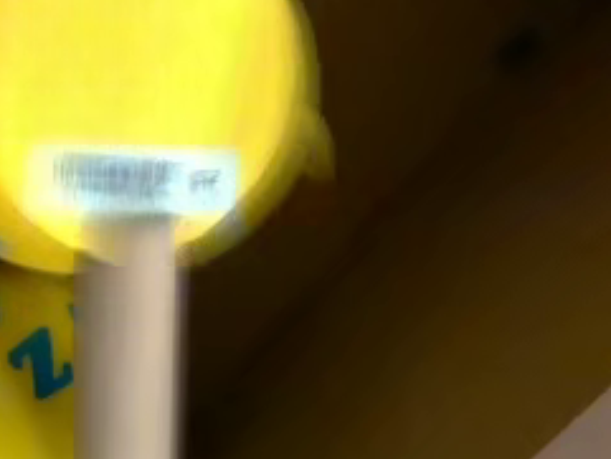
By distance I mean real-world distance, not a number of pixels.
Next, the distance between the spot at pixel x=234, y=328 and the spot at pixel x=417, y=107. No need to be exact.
7 cm or so.

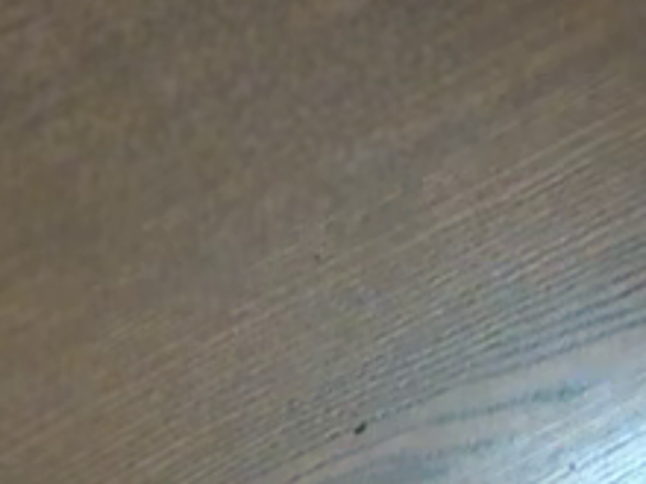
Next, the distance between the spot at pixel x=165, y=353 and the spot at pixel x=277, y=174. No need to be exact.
6 cm or so.

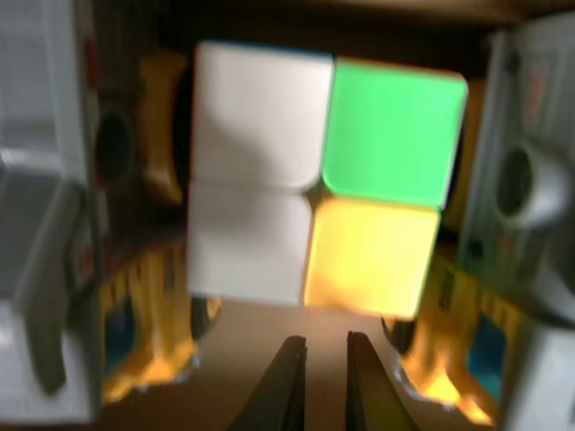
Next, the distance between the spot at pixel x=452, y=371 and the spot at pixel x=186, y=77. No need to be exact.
9 cm or so.

